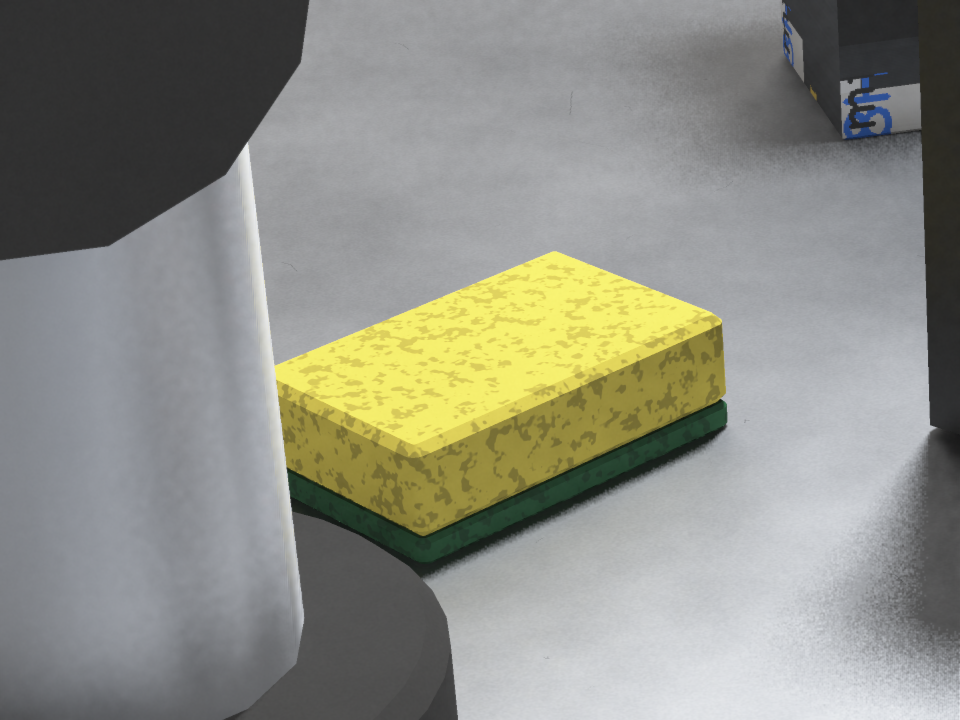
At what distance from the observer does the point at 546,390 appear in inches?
27.83

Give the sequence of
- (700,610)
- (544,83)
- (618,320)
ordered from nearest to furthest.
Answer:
(700,610), (618,320), (544,83)

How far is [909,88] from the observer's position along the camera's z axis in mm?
885

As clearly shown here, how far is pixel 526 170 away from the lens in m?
0.888

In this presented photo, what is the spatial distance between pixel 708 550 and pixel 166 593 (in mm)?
162

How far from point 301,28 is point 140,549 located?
0.322 ft

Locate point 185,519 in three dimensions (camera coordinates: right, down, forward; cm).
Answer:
(-4.8, 2.6, 56.3)

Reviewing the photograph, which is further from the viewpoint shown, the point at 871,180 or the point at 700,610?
the point at 871,180

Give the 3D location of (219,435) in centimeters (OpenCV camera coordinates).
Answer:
(-4.3, 1.2, 56.3)

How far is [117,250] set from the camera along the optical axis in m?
0.539

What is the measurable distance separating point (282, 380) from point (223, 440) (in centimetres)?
15.6

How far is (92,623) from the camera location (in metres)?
0.563

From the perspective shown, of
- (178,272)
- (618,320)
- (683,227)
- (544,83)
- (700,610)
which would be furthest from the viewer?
(544,83)

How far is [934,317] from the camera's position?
0.721 meters

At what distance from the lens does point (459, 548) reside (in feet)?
2.301

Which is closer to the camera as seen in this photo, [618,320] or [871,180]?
[618,320]

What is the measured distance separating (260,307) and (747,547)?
0.513ft

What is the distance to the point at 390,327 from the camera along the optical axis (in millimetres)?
740

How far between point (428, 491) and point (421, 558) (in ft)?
0.050

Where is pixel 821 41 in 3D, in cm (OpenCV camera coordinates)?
(9.0, -8.3, 89.7)

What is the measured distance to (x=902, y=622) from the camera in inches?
26.04

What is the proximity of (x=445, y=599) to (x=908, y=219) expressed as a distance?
0.681 ft
